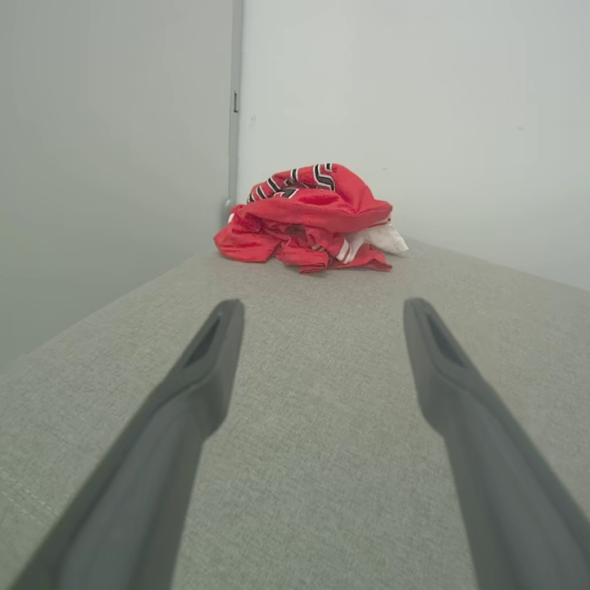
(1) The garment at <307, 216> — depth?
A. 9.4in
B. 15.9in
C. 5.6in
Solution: B
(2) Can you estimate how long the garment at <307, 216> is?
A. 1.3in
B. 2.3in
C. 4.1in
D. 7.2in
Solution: D
